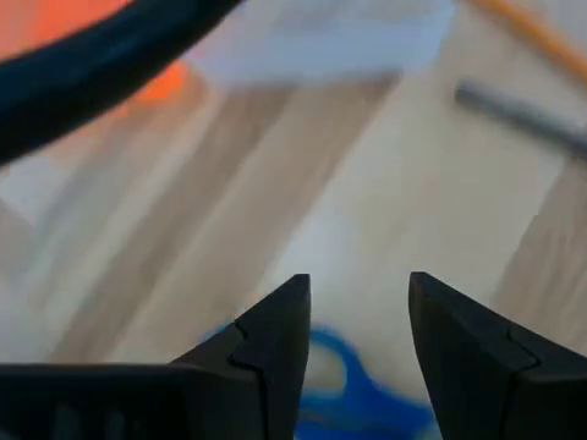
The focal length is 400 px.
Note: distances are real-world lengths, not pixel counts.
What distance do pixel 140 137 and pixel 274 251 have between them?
4.06 inches

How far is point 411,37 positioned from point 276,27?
0.08m

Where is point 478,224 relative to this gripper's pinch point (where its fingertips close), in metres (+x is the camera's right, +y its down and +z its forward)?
(0.062, -0.018, 0.058)

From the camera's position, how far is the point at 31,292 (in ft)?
0.70

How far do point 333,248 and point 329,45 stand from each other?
94mm

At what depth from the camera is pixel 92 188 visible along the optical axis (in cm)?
22.2

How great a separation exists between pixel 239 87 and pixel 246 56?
2.7 centimetres

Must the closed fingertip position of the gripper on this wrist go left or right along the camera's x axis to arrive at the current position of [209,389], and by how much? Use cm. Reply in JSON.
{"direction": "left", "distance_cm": 2.7}

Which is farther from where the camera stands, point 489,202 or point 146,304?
point 146,304

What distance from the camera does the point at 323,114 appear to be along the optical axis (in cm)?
20.1

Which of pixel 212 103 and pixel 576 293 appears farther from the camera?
pixel 212 103

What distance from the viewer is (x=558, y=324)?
0.485 feet

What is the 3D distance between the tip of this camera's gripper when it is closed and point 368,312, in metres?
0.06

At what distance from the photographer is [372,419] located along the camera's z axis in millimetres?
154

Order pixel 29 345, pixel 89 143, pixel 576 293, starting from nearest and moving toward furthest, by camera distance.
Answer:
pixel 576 293, pixel 29 345, pixel 89 143

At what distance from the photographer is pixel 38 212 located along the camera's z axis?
0.23m

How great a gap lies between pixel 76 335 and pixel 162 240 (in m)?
0.06

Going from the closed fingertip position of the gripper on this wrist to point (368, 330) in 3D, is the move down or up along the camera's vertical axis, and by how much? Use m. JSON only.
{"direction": "down", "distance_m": 0.027}

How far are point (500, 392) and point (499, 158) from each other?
5.53 inches

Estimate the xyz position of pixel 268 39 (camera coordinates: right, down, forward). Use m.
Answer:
(-0.013, -0.096, 0.213)

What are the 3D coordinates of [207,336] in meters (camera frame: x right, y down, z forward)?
(-0.039, 0.053, 0.182)

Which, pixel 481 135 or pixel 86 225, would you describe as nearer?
pixel 481 135

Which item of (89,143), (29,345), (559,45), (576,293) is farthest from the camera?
(89,143)

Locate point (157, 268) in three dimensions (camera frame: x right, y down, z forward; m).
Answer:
(-0.066, 0.024, 0.198)

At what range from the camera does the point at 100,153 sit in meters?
0.23

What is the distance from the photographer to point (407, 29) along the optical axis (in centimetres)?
16.4

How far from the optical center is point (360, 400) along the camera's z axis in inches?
6.22
